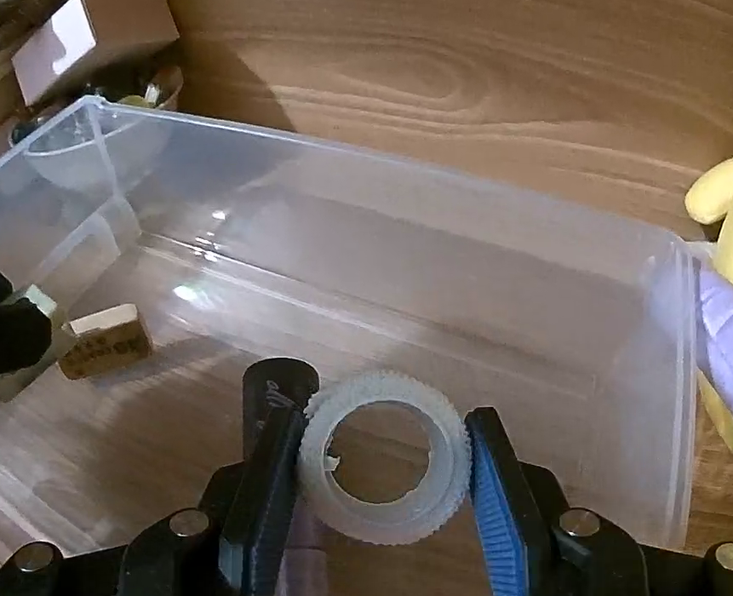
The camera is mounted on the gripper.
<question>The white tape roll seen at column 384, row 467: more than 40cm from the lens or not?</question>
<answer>No.</answer>
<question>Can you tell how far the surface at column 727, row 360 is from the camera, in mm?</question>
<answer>Close to 120mm.</answer>
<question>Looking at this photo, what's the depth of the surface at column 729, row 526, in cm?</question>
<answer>Around 14.9cm.</answer>
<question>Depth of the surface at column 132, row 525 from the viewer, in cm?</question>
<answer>15.8cm.</answer>
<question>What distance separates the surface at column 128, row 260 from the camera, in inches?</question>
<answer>9.7in or so.</answer>
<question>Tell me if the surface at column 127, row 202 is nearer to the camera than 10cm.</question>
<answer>No.</answer>
